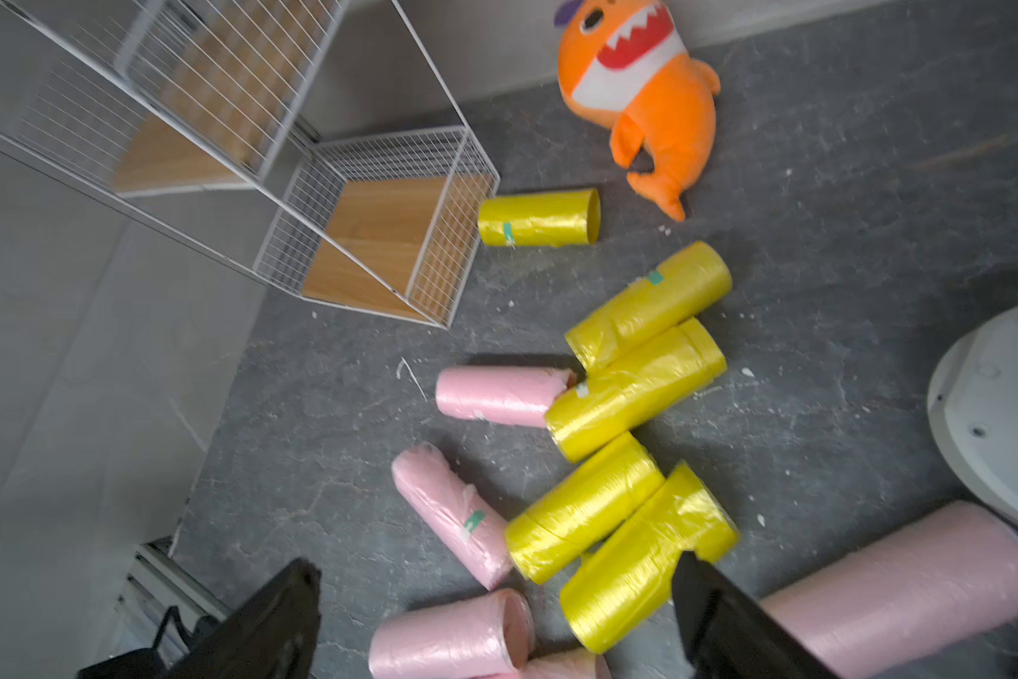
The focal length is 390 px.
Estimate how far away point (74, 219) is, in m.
0.523
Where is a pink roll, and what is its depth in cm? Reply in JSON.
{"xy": [948, 576], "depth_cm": 22.4}
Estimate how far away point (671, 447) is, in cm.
32.9
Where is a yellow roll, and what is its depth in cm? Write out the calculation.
Position in the image: (581, 510)
Opposite edges: (515, 563), (649, 455)
Apparent span = √((649 - 515)² + (563 - 455)²) = 172 px
Actual span ≈ 13.1 cm
Depth = focal length · actual span / apparent span = 390 · 13.1 / 172 = 29.7 cm
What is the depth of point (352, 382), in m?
0.511
